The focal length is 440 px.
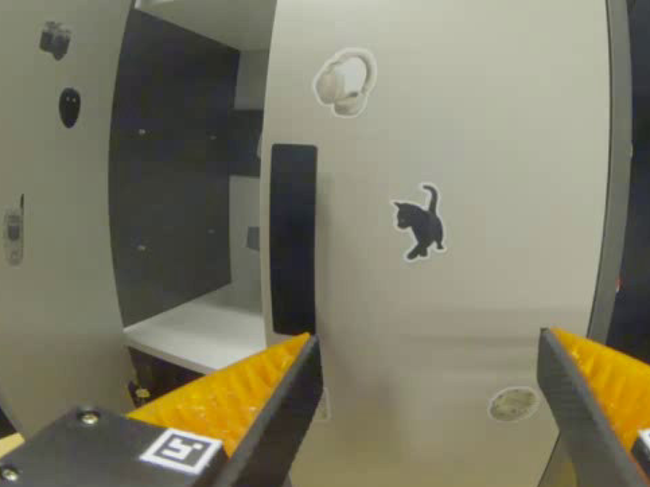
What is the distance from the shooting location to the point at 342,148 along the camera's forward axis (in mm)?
290

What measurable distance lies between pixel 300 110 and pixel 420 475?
385mm

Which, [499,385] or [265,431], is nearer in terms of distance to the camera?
[265,431]

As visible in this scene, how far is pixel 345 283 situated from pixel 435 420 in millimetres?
159

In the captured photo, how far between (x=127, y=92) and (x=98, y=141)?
0.253ft

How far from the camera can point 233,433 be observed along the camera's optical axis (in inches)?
3.93

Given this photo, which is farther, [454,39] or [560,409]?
[454,39]

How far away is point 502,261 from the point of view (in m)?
0.28

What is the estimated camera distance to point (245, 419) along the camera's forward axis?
4.23 inches

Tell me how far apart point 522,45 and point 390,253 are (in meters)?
0.19

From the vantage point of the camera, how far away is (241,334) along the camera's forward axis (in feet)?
1.78

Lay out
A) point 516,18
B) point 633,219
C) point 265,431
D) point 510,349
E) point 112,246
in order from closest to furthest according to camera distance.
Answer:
point 265,431 → point 516,18 → point 510,349 → point 112,246 → point 633,219

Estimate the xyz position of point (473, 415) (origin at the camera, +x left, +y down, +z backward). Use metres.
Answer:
(-0.112, 0.169, -0.325)

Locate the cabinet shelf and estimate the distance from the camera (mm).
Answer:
(206,328), 544 mm

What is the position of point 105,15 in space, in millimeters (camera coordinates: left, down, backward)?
(245, -242, -350)

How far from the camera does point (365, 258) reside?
0.31 m

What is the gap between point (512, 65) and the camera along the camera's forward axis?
0.809 feet

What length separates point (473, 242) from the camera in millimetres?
284
